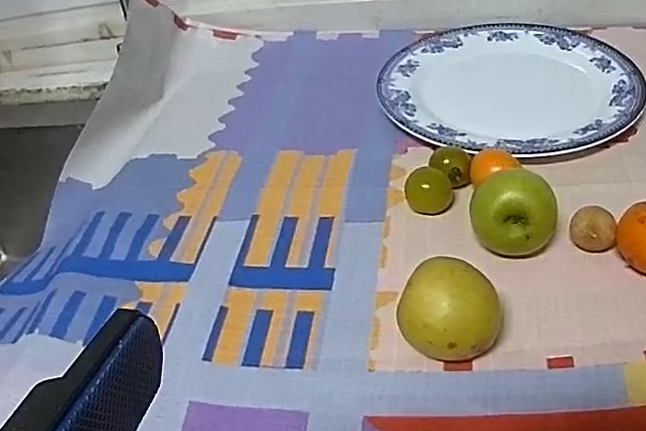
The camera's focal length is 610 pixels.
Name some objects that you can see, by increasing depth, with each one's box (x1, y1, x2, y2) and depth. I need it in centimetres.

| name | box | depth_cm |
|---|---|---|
| green apple | [396, 256, 502, 361] | 26.6 |
| green apple | [469, 167, 558, 257] | 32.4 |
| small brown potato | [568, 205, 616, 253] | 33.3 |
| small green fruit | [404, 165, 453, 216] | 37.1 |
| orange fruit | [469, 148, 520, 185] | 37.9 |
| small green fruit | [428, 147, 471, 189] | 38.8 |

